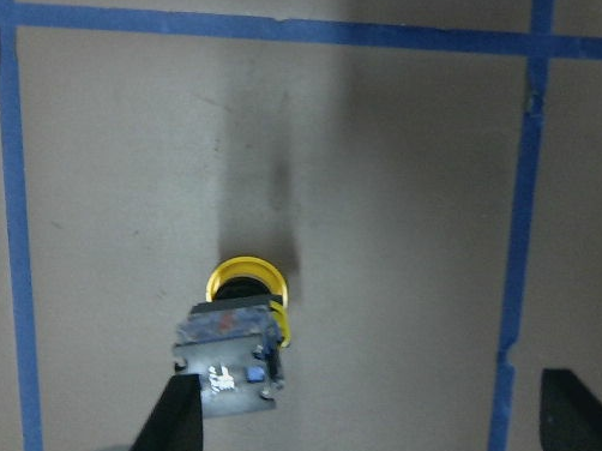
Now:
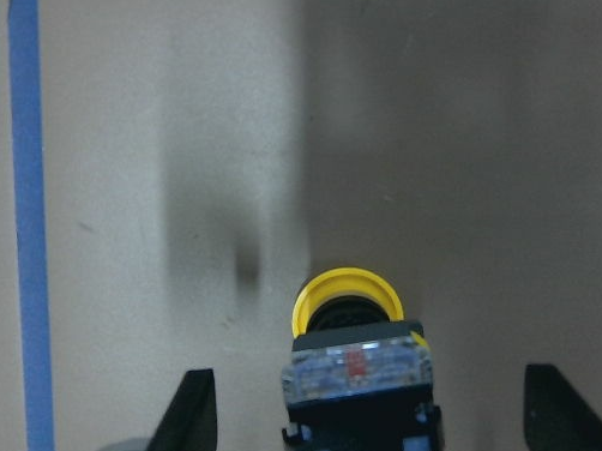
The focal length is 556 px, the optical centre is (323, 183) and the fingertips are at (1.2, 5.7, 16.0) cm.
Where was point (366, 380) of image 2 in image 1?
[226, 332]
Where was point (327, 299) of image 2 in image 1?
[229, 278]
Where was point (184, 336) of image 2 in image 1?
[130, 304]
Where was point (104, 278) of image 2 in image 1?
[71, 262]
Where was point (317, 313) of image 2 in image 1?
[219, 288]
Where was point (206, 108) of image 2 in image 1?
[141, 141]
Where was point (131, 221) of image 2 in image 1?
[89, 221]
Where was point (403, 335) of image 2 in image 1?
[262, 304]
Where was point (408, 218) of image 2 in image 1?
[289, 222]
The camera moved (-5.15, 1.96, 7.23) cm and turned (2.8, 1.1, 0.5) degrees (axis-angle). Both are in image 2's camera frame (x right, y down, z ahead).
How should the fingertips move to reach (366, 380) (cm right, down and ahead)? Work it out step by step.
Match in image 1: (226, 332)
Lens distortion: small
With the camera's turn undone = (226, 332) rotated by (-2.8, -1.1, -0.5) degrees = (215, 363)
Parallax in x = 215 − 366 = -151 px
Pixels from centre = 215 − 323 = -108 px
Depth = (focal length × move right − pixels from centre × move ahead) ÷ parallax = (556 × (-5.15) − (-108) × 7.23) ÷ (-151) = (-2863.4 − (-780.84)) ÷ (-151) = -2082.56 ÷ (-151) = 13.8 cm
Right of the camera = (x − centre x) × depth ÷ focal length = (366 − 323) × 13.8 ÷ 556 = 1.1 cm
Down from the camera = (y − centre y) × depth ÷ focal length = (380 − 183) × 13.8 ÷ 556 = 4.9 cm
From the fingertips = (right, down, depth) − fingertips = (1.1, 4.9, 13.8) − (1.2, 5.7, 16.0) = (-0.1, -0.8, -2.2) cm
Between the fingers? maybe
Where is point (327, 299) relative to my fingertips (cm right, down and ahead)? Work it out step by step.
Match in image 1: (229, 278)
Lens distortion: small
With the camera's turn undone = (229, 278) rotated by (-2.8, -1.1, -0.5) degrees = (218, 307)
Parallax in x = 218 − 327 = -109 px
Pixels from centre = 218 − 323 = -105 px
Depth = (focal length × move right − pixels from centre × move ahead) ÷ parallax = (556 × (-5.15) − (-105) × 7.23) ÷ (-109) = (-2863.4 − (-759.15)) ÷ (-109) = -2104.25 ÷ (-109) = 19.3 cm
Right of the camera = (x − centre x) × depth ÷ focal length = (327 − 323) × 19.3 ÷ 556 = 0.1 cm
Down from the camera = (y − centre y) × depth ÷ focal length = (299 − 183) × 19.3 ÷ 556 = 4.0 cm
From the fingertips = (right, down, depth) − fingertips = (0.1, 4.0, 19.3) − (1.2, 5.7, 16.0) = (-1.1, -1.7, 3.3) cm
Between the fingers? no
